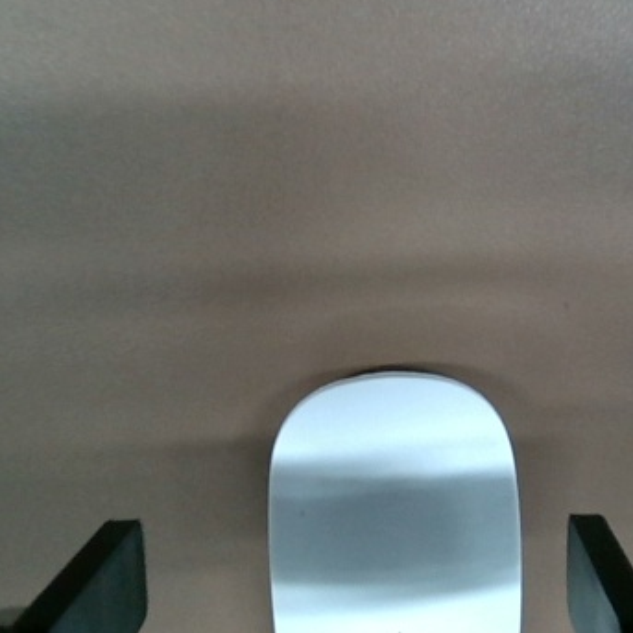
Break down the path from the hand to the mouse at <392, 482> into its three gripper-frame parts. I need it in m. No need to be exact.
Right 0.01 meters, up 0.01 meters, forward 0.00 meters
